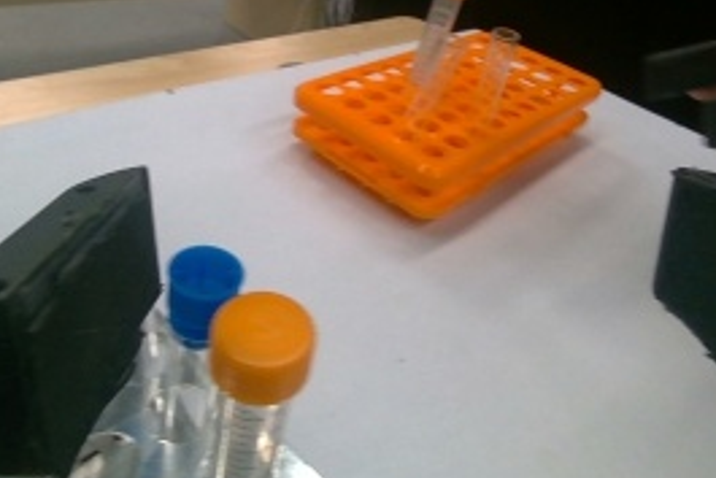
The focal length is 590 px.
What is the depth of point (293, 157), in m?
0.405
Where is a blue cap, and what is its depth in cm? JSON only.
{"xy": [203, 274], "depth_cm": 13.1}
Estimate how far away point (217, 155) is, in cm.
39.5
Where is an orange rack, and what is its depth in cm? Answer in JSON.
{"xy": [428, 157], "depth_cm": 33.9}
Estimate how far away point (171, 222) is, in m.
0.332
